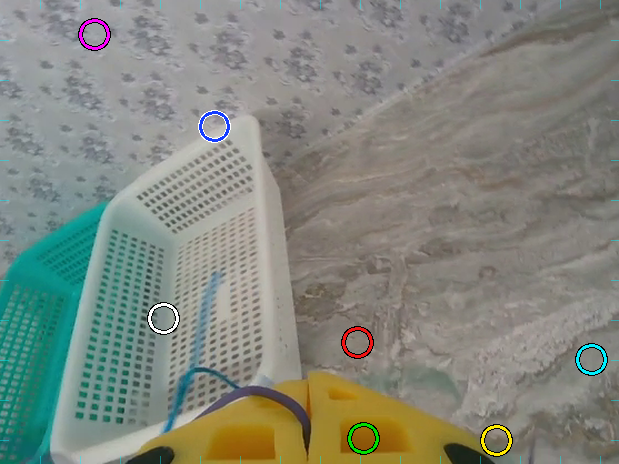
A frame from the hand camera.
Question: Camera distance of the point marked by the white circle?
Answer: 0.557 m

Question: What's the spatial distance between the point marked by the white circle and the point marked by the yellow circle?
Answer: 0.409 m

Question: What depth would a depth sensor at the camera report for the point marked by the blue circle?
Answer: 0.572 m

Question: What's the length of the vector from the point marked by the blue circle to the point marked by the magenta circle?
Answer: 0.172 m

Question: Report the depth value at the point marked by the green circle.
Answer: 0.072 m

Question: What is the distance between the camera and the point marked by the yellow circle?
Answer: 0.307 m

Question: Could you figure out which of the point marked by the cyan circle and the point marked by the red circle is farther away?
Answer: the point marked by the red circle

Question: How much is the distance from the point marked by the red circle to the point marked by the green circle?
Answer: 0.343 m

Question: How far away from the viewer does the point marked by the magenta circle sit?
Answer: 0.462 m

